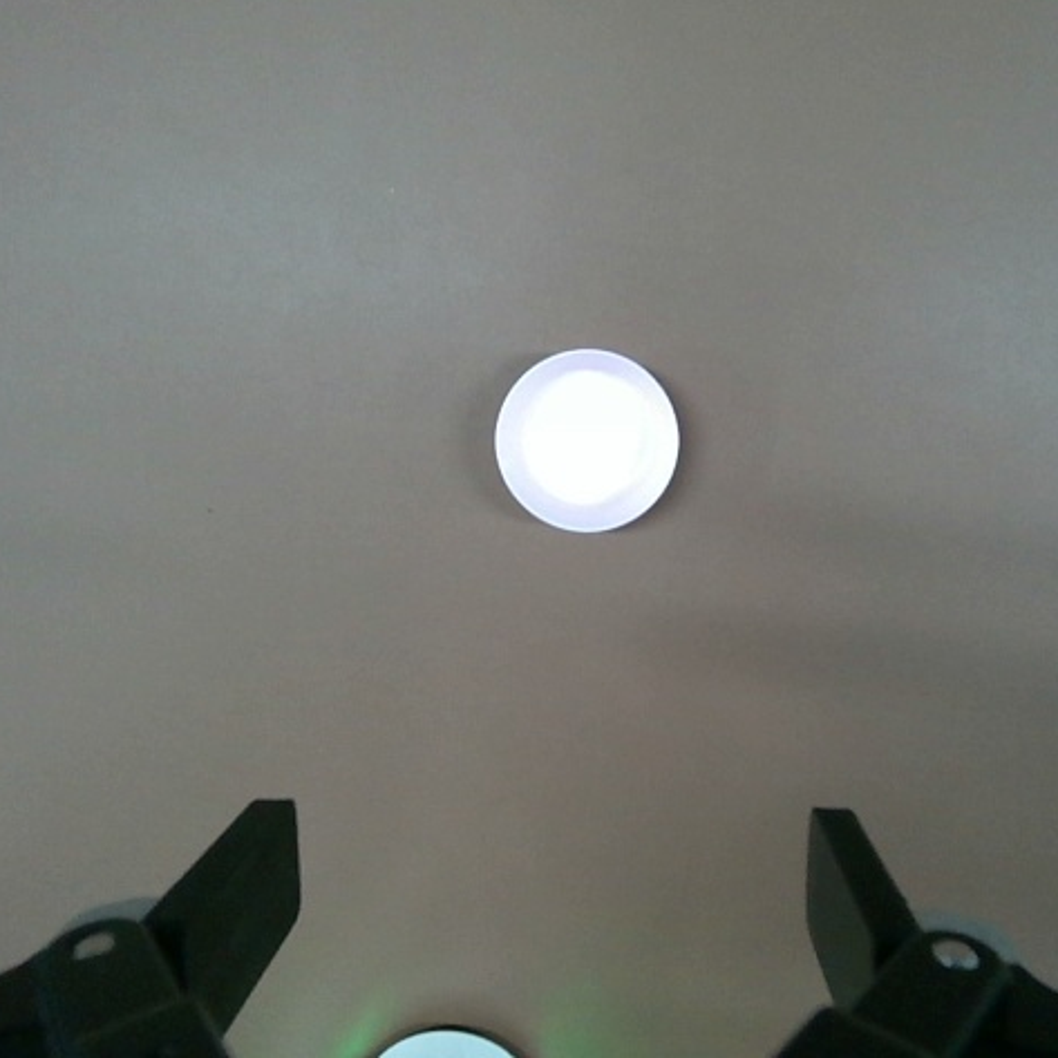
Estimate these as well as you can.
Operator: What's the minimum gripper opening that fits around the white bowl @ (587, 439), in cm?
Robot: Approximately 12.6 centimeters
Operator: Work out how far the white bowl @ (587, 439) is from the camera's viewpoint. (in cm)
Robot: Approximately 60.8 centimeters
